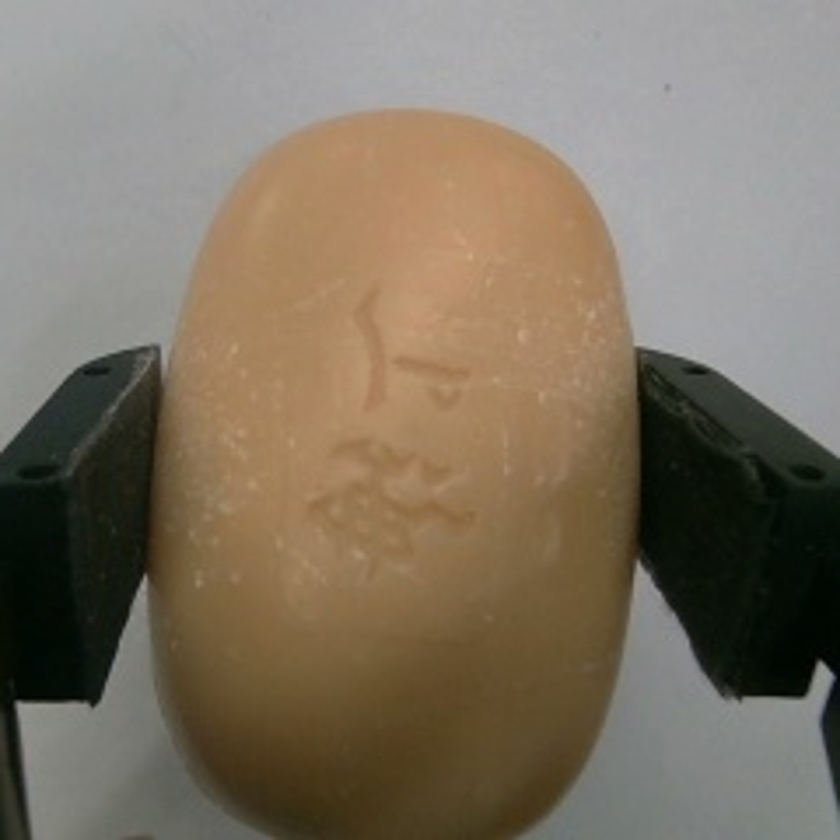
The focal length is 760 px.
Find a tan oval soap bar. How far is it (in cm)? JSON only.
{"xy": [397, 456], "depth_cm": 7.5}
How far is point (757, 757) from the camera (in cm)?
13.7
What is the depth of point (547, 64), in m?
0.167
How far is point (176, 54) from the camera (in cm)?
16.7
